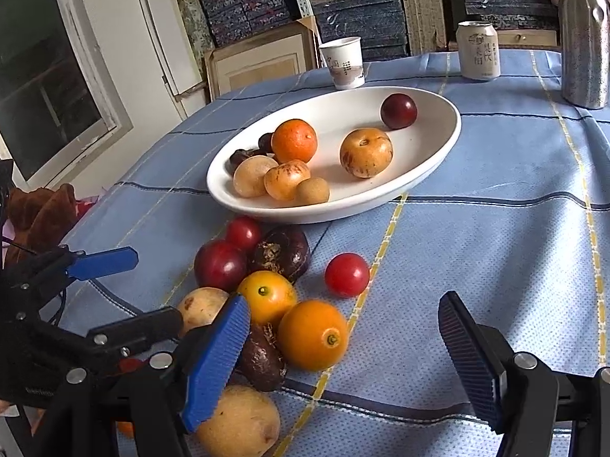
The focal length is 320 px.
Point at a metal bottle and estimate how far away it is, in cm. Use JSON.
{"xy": [584, 12], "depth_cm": 24.2}
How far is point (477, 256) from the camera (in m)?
0.194
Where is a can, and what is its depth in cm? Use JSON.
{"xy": [477, 40], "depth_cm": 38.9}
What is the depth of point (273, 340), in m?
0.153
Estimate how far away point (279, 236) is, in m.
0.223
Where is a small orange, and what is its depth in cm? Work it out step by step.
Position in the image: (312, 337)
Endpoints: (277, 335), (348, 335)
Apparent span = 348 - 277 = 71 px
True span: about 3.5 cm
Distance from the camera = focal length * true span / apparent span = 320 * 3.5 / 71 = 15.8 cm
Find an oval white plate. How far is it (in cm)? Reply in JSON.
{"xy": [420, 146], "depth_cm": 30.1}
